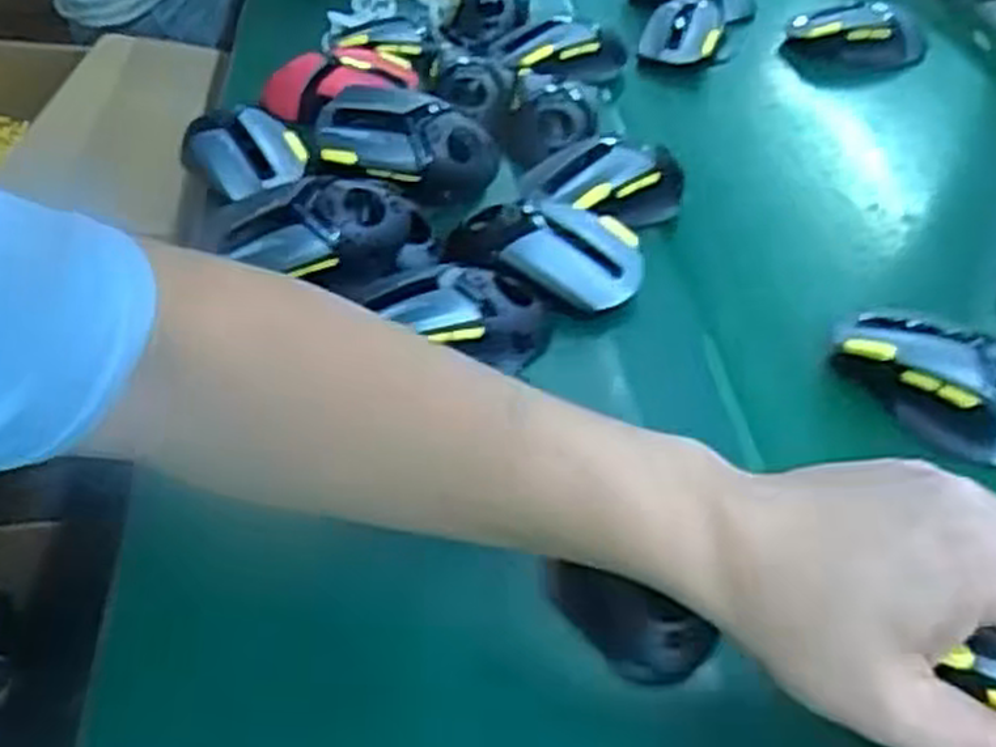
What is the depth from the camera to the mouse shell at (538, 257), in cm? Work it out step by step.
Opposite edges: (473, 214), (637, 297)
Real size parallel to the image plane ≈ 10.9 cm
Size in pixels = √((637 - 473)² + (297 - 214)²) = 184 px
Focal length ≈ 1000 px
Distance from the camera = focal length · real size / size in pixels = 1000 · 10.9 / 184 = 59.2 cm
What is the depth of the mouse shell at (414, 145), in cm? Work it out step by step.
Opposite edges: (316, 113), (498, 175)
Real size parallel to the image plane ≈ 12.7 cm
Size in pixels = √((498 - 316)² + (175 - 113)²) = 192 px
Distance from the camera = focal length · real size / size in pixels = 1000 · 12.7 / 192 = 66.1 cm
